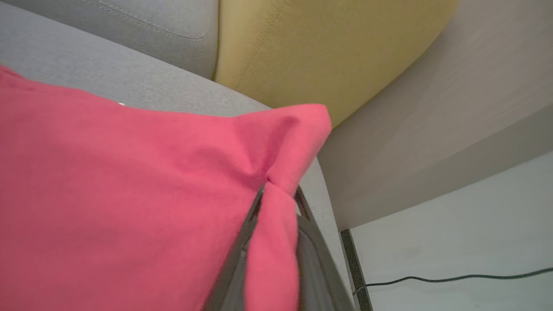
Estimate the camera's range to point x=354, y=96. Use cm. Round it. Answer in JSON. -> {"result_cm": 44}
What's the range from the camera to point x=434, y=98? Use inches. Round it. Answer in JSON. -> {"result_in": 16}
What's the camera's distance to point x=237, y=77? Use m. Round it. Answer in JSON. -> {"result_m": 0.39}
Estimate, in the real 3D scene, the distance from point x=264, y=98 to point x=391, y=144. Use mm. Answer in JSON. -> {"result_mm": 285}
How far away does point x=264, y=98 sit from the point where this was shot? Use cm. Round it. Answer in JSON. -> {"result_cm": 41}
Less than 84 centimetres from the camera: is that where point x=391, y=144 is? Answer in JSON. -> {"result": true}
